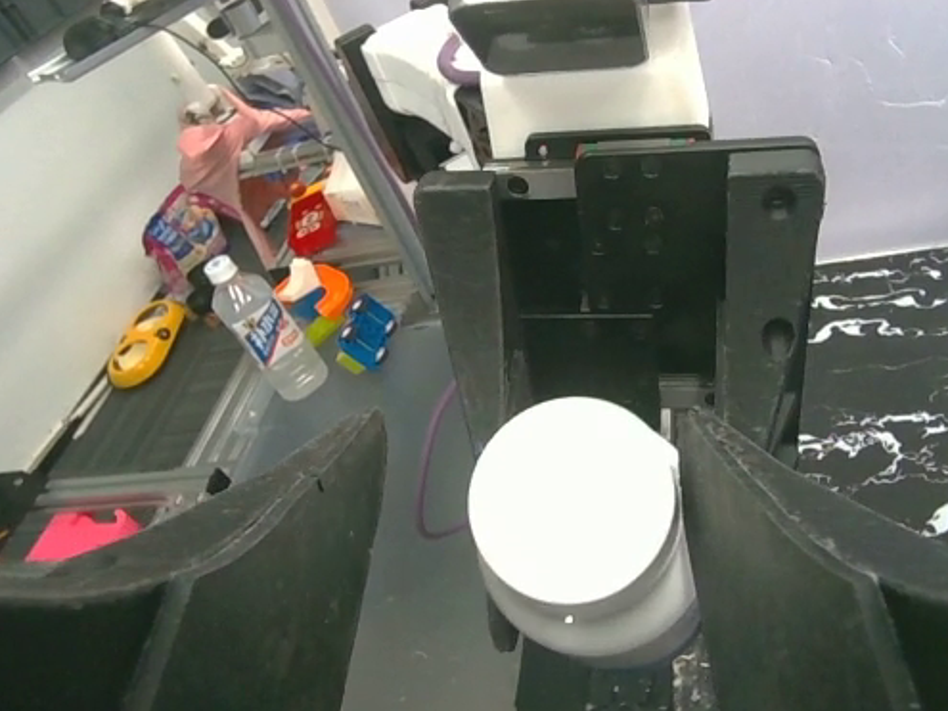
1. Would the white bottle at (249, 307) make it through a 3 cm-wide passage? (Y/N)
N.
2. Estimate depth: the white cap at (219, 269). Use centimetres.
82.7 cm.
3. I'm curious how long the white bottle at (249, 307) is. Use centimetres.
19.6 cm.
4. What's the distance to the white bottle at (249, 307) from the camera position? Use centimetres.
84.0 cm.
